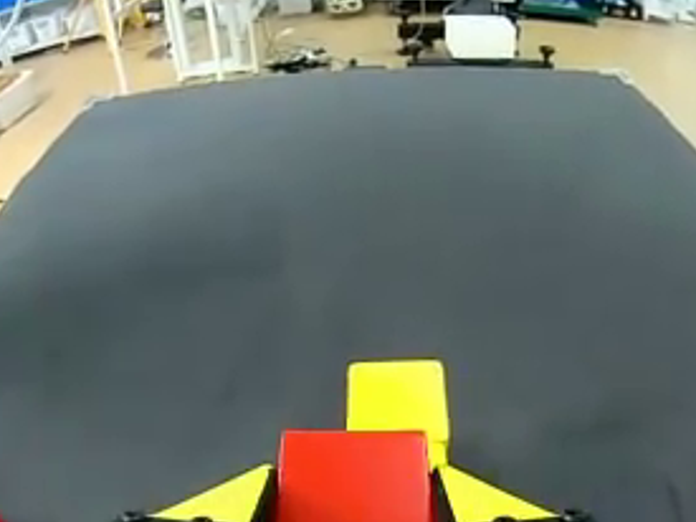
The depth of the red cube seen at (353, 500) is 92 mm.
Point (532, 16) sits 3316 mm from the camera.
The z-distance from the camera to point (613, 323) is 285 mm.
Between the red cube seen at (353, 500) and point (575, 437), the distance is 183 mm.
In the comparison between point (363, 464) and point (575, 437), the closer to the camera is point (363, 464).
The estimated depth of point (411, 26) from the camera is 3054 mm.
